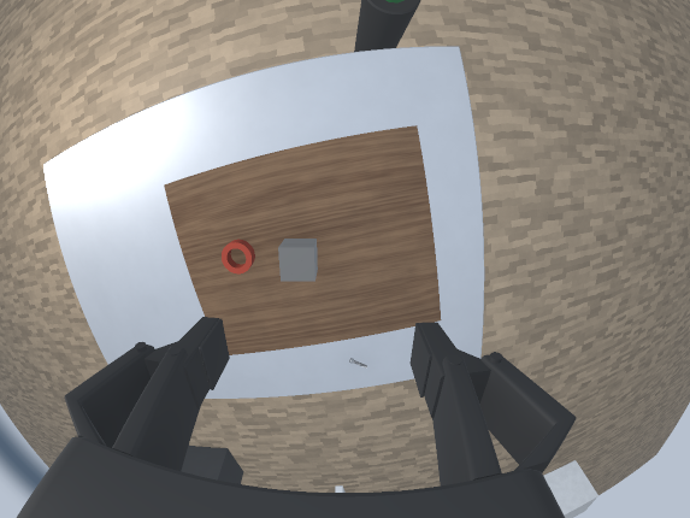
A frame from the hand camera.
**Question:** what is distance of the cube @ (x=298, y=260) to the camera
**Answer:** ~420 mm

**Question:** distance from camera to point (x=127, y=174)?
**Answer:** ~420 mm

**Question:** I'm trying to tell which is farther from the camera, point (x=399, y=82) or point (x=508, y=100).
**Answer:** Point (x=508, y=100)

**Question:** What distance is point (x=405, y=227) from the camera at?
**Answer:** ~459 mm

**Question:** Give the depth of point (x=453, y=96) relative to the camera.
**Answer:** ~397 mm

